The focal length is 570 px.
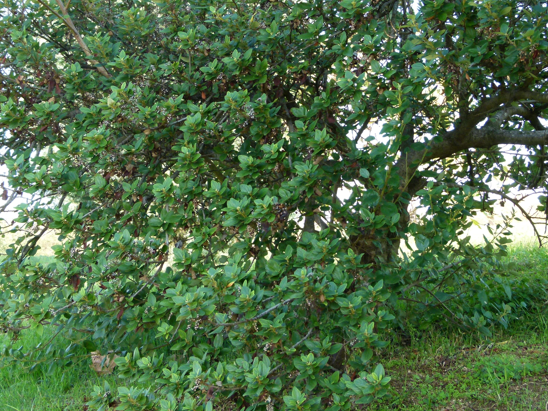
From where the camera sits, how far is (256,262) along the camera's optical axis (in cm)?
287

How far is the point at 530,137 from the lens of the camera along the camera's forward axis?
147 inches

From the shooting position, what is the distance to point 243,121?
10.4 feet

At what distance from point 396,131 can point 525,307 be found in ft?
7.22

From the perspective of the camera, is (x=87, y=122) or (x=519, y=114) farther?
(x=519, y=114)

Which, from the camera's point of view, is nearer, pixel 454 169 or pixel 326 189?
pixel 326 189

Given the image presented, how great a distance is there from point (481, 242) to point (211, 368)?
2.23 metres

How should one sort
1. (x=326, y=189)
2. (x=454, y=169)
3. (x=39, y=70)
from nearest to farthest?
(x=326, y=189) < (x=39, y=70) < (x=454, y=169)

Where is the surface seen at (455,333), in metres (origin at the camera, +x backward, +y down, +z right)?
(-4.02, 0.92, 1.31)

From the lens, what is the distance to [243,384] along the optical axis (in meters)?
2.42

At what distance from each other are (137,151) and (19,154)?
800 millimetres

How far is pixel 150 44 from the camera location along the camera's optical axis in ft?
12.4

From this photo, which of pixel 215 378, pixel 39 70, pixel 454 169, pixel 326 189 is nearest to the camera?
pixel 215 378

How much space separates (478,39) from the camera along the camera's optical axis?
307 cm

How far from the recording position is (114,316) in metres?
2.89

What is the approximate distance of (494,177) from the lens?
177 inches

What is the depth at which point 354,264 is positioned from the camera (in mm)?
2604

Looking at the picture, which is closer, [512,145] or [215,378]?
[215,378]

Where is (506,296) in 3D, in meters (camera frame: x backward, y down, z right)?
(-4.26, 0.71, 1.80)

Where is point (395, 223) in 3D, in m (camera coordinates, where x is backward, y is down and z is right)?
(-2.85, 0.09, 0.62)

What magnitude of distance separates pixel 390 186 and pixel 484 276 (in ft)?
3.88

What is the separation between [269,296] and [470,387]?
145cm

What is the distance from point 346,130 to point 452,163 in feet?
4.88
